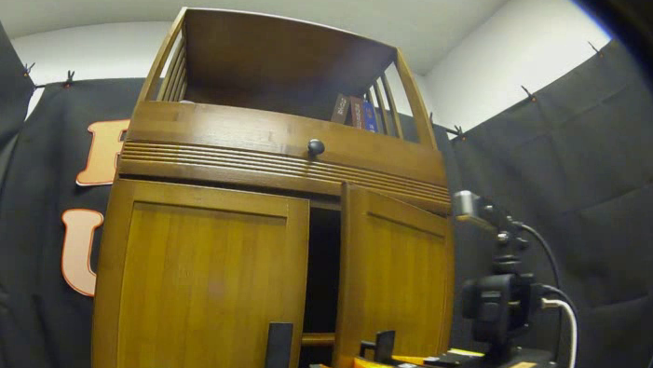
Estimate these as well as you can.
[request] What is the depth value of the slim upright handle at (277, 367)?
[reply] About 30.8 cm.
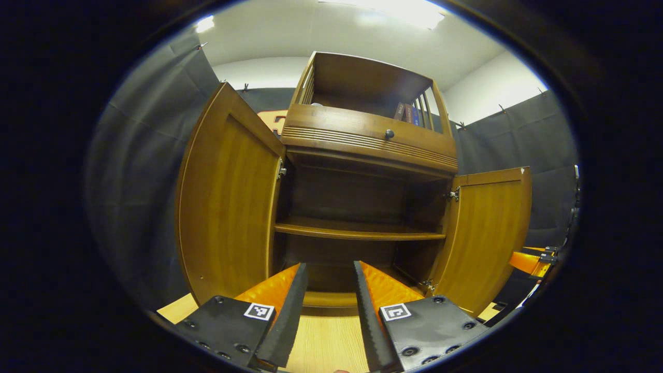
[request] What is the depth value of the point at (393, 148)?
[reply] About 42.9 cm.
